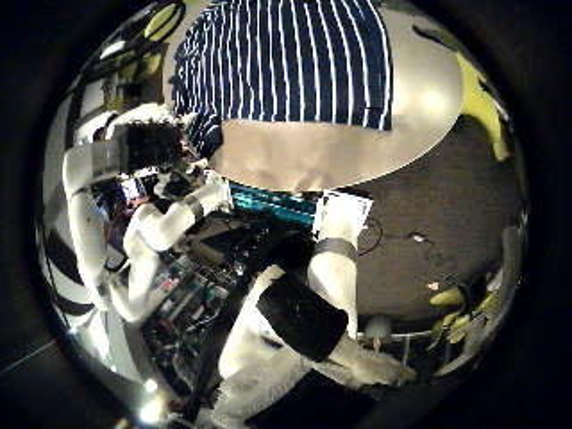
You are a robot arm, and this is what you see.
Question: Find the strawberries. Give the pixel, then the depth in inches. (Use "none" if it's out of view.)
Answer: none

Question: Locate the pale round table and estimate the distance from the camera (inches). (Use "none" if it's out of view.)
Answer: (295,152), 10 inches

